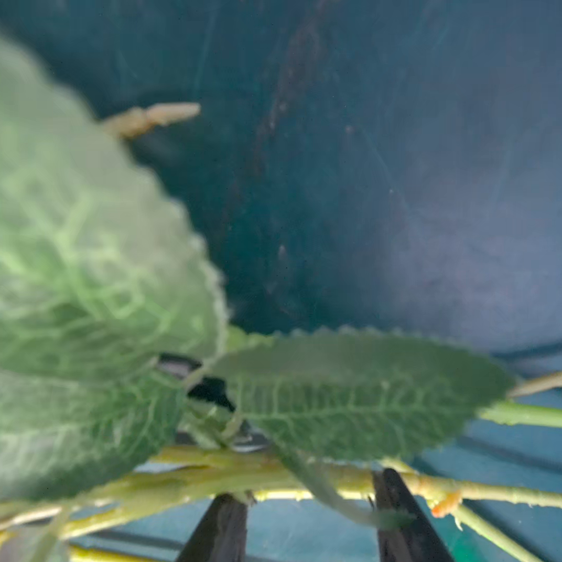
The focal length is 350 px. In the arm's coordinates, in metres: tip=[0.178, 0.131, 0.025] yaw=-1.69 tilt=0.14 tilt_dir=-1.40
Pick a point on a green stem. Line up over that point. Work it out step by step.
Green stem: pixel (509, 413)
Where the gripper would land: (296, 446)
Offset right in the image ≈ 0.070 m
Offset up in the image ≈ 0.007 m
Image right, in the arm's axes = (cos(yaw), sin(yaw)) = (cos(-1.69), sin(-1.69)) = (-0.119, -0.993)
Image up, in the arm's axes = (-sin(yaw), cos(yaw)) = (0.993, -0.119)
Move = offset right × image right + offset up × image up = 0.070 × (-0.119, -0.993) + 0.007 × (0.993, -0.119) = (-0.001, -0.070) m
Goal = tip + move = (0.178, 0.131) + (-0.001, -0.070) = (0.177, 0.061) m
Length of the move = √((-0.001)² + (-0.070)²) = 0.070 m
Lined up to begin with (within 0.02 m)? 0.070 ≥ 0.02, so no
